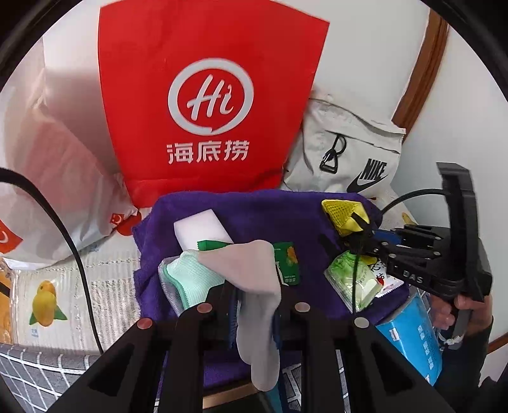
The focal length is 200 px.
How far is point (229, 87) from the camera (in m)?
0.156
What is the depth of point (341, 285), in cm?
21.9
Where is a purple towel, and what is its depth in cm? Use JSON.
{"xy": [260, 216], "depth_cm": 27.7}
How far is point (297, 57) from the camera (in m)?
0.143
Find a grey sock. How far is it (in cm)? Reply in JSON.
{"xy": [254, 286], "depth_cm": 8.9}
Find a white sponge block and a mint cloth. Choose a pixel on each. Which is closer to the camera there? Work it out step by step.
White sponge block: pixel (203, 229), depth ≈ 21.1 cm
Mint cloth: pixel (190, 273), depth ≈ 13.9 cm
Compare the depths: 13.9 < 21.1
Closer to the camera: mint cloth
